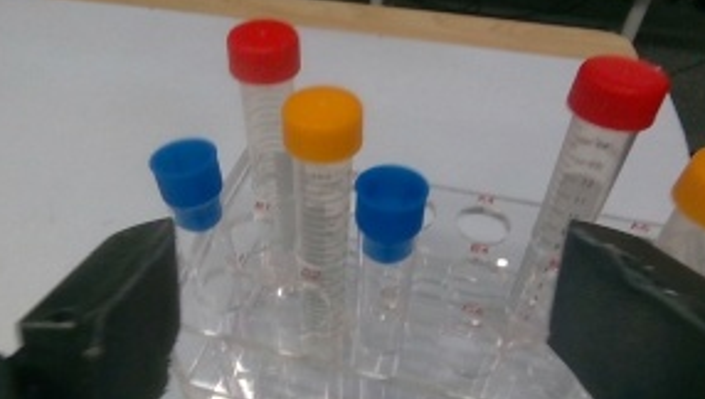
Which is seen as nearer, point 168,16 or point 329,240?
point 329,240

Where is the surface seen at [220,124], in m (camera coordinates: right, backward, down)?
(-0.084, -0.336, -0.047)

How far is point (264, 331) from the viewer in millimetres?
185

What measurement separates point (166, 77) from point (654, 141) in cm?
31.9

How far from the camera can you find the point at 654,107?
13.7cm

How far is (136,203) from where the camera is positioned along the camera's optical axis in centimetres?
28.0

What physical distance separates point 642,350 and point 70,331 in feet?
0.247

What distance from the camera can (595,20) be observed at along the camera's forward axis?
6.017 feet

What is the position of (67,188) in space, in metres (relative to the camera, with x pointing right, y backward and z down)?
(-0.159, -0.287, -0.006)

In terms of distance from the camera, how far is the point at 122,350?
0.219 feet

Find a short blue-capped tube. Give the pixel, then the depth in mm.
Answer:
(393, 252), 148 mm

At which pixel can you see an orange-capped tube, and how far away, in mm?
(324,208), 150 mm

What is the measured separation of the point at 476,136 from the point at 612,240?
252 millimetres

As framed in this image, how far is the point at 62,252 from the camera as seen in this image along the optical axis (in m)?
0.253

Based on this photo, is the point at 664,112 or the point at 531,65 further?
the point at 531,65

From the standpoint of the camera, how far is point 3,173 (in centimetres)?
29.5

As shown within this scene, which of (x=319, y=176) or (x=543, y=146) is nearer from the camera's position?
(x=319, y=176)

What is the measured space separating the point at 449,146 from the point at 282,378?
0.614 ft

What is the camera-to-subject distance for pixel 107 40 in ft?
1.355
